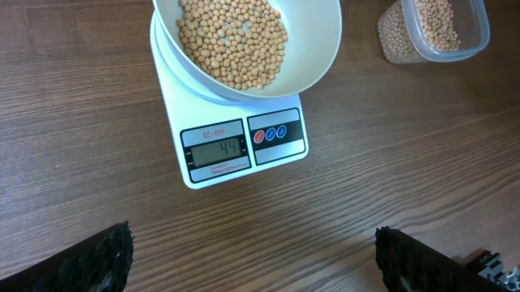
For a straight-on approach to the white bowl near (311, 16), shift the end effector 5.3 cm right and 7.4 cm up.
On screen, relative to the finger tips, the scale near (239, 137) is higher.
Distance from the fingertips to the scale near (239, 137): 19.7 cm.
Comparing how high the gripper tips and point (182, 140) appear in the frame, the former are lower.
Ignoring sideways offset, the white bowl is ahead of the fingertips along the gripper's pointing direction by 23.3 cm.
